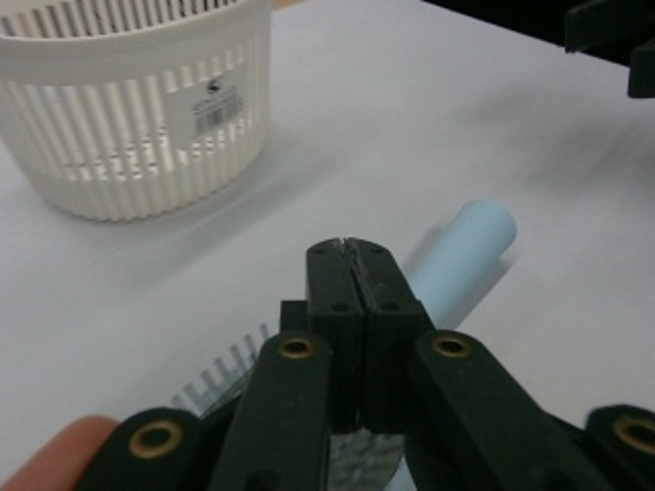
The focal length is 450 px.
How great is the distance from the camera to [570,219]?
0.275 metres

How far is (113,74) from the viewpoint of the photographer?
6.85 inches

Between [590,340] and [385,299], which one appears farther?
[590,340]

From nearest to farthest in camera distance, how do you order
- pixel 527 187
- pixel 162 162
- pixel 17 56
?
pixel 17 56
pixel 162 162
pixel 527 187

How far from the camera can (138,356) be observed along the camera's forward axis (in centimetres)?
18.3

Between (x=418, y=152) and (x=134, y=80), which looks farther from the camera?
(x=418, y=152)

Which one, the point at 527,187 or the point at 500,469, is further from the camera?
the point at 527,187

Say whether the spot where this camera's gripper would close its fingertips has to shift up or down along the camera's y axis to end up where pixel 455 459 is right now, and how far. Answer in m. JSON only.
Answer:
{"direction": "down", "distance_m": 0.019}

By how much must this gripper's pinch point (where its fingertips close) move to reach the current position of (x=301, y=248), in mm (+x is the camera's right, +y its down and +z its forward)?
(-19, -6, 122)

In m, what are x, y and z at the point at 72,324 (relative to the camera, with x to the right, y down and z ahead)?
(-0.112, 0.035, 0.190)

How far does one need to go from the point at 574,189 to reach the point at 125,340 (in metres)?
0.282

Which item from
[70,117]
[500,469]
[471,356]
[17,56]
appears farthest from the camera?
[70,117]

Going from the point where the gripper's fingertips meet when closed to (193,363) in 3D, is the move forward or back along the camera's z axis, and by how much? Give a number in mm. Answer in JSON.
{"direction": "forward", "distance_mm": 70}

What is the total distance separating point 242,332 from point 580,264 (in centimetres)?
18.5

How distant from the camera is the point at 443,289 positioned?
0.677 ft

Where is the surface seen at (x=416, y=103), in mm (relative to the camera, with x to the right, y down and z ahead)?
(71, -113, 357)

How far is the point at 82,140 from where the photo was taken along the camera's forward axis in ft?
0.641

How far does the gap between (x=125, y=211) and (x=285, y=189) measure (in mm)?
91

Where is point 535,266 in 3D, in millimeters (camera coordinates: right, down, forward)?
(112, 12, 243)

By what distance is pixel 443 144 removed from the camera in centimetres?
31.9

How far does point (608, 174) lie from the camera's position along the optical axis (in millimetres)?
312

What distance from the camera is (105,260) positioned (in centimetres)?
21.6

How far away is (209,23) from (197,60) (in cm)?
1.6

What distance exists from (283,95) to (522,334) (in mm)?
246

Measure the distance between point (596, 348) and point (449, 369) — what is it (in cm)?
18.3

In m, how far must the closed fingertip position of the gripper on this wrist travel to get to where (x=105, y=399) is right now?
0.119

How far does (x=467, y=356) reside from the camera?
0.223 feet
